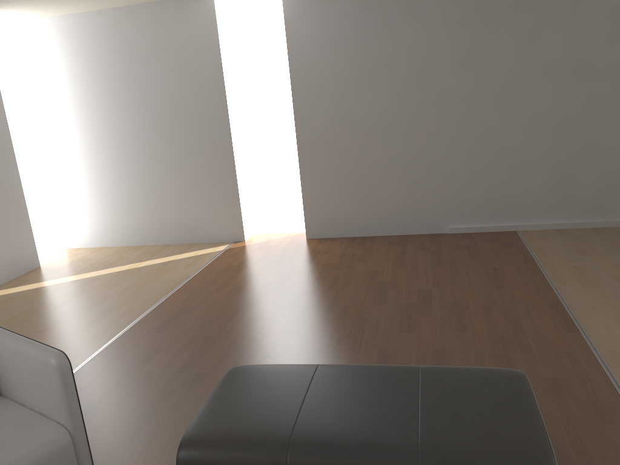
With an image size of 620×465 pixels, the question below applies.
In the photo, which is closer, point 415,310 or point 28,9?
point 415,310

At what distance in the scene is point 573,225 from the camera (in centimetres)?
523

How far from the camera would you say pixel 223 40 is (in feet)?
18.4

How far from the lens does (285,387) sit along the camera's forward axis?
85.8 inches

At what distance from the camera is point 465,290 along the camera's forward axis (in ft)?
13.0

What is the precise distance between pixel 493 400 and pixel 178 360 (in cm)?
199

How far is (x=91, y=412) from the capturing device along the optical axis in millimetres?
2801

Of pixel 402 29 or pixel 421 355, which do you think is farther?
pixel 402 29

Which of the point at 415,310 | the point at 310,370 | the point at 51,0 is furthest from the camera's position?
the point at 51,0

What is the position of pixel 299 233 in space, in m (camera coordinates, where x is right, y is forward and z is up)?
(-0.12, 6.12, -0.01)

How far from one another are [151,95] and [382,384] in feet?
15.3

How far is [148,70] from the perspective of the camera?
18.8 feet

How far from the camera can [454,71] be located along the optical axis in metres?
5.11

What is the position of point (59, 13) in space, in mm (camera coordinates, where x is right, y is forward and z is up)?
(-2647, 5663, 2309)

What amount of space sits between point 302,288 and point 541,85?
116 inches

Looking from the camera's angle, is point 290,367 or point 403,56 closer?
point 290,367

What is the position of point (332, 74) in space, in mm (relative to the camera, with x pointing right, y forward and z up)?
(226, 5346, 1576)

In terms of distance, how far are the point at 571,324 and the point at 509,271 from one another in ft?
3.38

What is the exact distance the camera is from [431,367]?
2234 mm

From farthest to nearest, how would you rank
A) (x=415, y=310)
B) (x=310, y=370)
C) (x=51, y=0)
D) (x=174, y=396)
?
(x=51, y=0), (x=415, y=310), (x=174, y=396), (x=310, y=370)

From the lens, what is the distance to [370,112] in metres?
5.37

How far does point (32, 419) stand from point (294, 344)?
1602 millimetres

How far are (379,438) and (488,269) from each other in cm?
282
